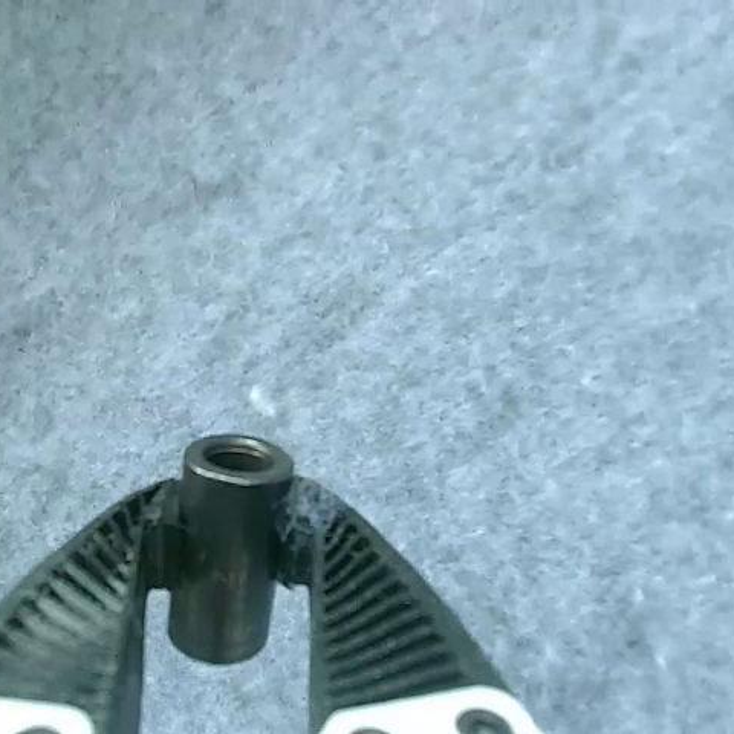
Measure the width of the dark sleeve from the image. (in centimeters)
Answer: 1.7 cm.
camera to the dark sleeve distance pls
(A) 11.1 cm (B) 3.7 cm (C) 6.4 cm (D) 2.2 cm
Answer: (A)
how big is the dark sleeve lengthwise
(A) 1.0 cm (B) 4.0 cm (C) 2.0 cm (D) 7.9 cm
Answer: (B)
